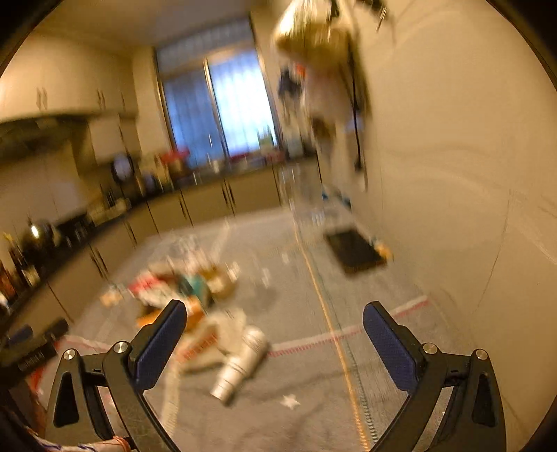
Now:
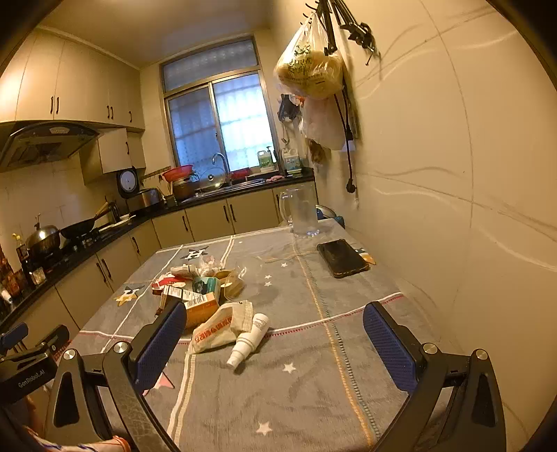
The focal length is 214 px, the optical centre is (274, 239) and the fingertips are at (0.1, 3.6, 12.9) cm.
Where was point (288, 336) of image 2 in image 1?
[290, 358]
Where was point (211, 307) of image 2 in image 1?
[196, 318]
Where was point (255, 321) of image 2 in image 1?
[248, 339]
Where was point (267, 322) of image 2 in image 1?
[263, 339]
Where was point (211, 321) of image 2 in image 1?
[194, 340]
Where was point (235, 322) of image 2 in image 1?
[222, 342]
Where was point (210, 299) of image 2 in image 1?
[195, 308]
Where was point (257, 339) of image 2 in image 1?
[251, 364]
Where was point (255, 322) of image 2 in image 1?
[247, 340]
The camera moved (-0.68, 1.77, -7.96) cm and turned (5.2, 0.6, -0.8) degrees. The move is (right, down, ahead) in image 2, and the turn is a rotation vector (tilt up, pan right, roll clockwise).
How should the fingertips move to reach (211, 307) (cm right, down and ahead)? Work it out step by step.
Same point in image 1: (196, 318)
Lens distortion: too large to triangulate
Depth ≈ 34.1 cm
Right of the camera ≈ -10.7 cm
Down from the camera ≈ 11.6 cm
Offset = (right, down, depth) - fingertips = (-10.7, 11.6, 34.1) - (0.1, 3.6, 12.9) = (-10.8, 8.0, 21.2) cm
Between the fingers? no
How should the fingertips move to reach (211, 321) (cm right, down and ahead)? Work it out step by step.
Same point in image 1: (194, 340)
Lens distortion: too large to triangulate
Depth ≈ 29.2 cm
Right of the camera ≈ -9.3 cm
Down from the camera ≈ 12.3 cm
Offset = (right, down, depth) - fingertips = (-9.3, 12.3, 29.2) - (0.1, 3.6, 12.9) = (-9.4, 8.7, 16.3) cm
Between the fingers? no
